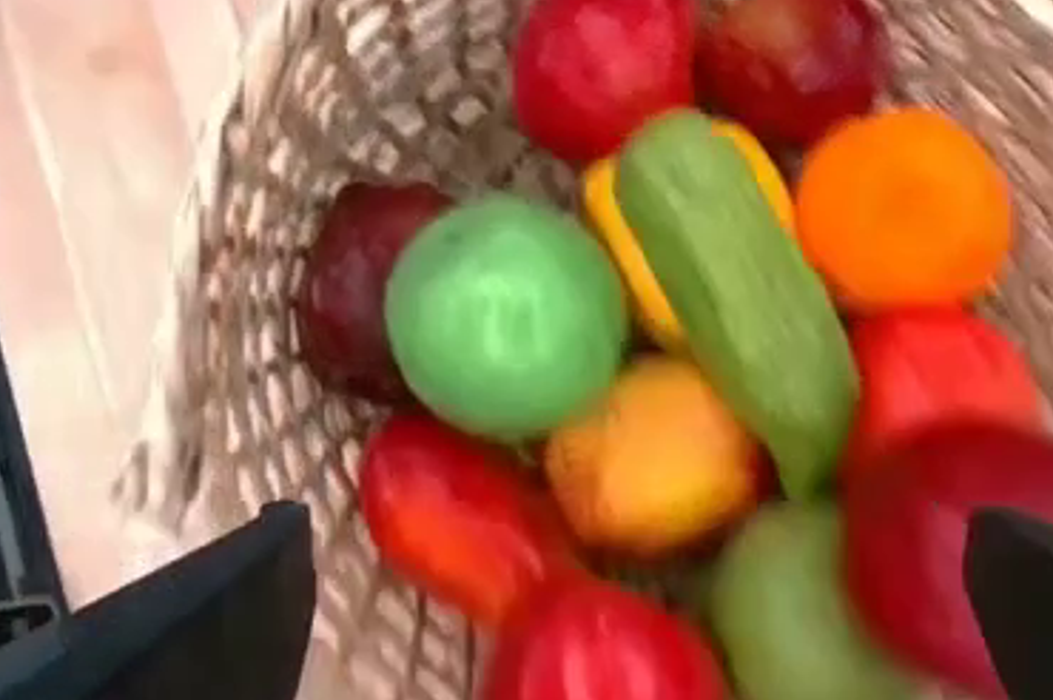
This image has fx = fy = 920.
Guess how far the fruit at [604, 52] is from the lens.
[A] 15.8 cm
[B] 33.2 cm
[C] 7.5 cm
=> B
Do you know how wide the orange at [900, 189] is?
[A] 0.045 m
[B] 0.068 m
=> B
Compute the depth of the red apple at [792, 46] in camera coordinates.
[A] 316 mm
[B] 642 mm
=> A
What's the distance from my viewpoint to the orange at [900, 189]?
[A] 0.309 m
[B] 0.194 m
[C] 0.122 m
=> A
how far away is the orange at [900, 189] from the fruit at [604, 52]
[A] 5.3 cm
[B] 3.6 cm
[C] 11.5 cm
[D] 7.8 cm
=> C
